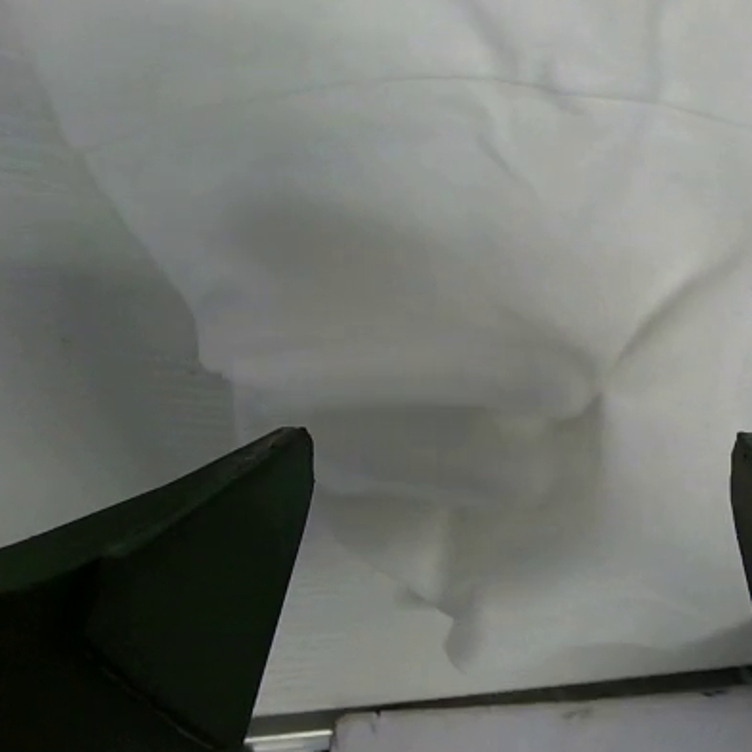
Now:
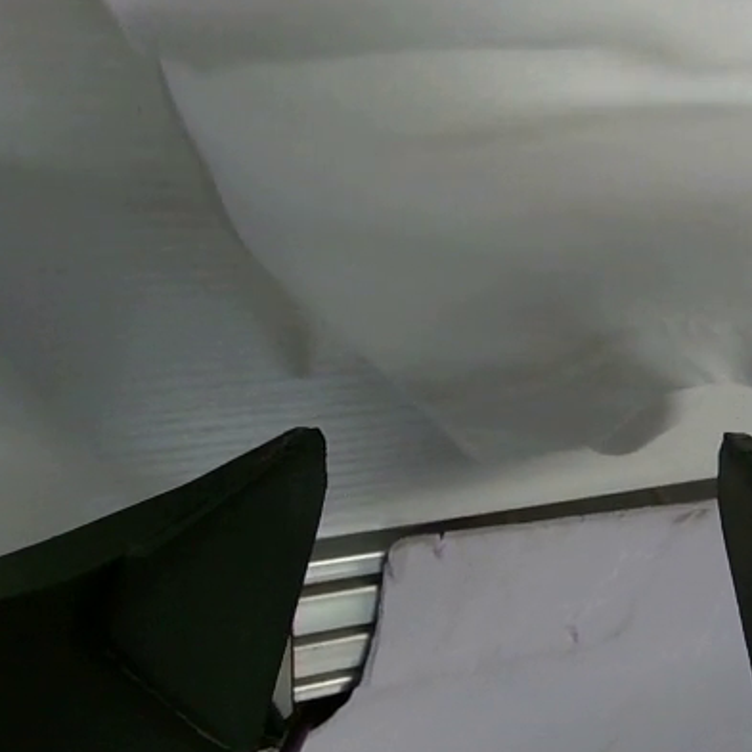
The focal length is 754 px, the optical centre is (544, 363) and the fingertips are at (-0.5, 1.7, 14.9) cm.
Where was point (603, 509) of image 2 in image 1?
[503, 703]
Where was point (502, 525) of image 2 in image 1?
[424, 709]
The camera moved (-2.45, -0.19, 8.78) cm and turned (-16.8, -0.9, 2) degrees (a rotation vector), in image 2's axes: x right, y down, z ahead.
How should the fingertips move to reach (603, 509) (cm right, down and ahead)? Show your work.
Match in image 1: (503, 703)
Lens distortion: small
Without the rotation = (503, 703) rotated by (16.8, 0.9, -2) degrees = (525, 463)
Parallax in x = 525 − 603 = -78 px
Pixels from centre = 525 − 544 = -19 px
Depth = (focal length × move right − pixels from centre × move ahead) ÷ parallax = (754 × (-2.45) − (-19) × 8.78) ÷ (-78) = (-1847.3 − (-166.82)) ÷ (-78) = -1680.48 ÷ (-78) = 21.5 cm
Right of the camera = (x − centre x) × depth ÷ focal length = (603 − 544) × 21.5 ÷ 754 = 1.7 cm
Down from the camera = (y − centre y) × depth ÷ focal length = (509 − 363) × 21.5 ÷ 754 = 4.2 cm
Offset = (right, down, depth) − fingertips = (1.7, 4.2, 21.5) − (-0.5, 1.7, 14.9) = (2.2, 2.5, 6.6) cm
Is that point where the fingertips would close? no
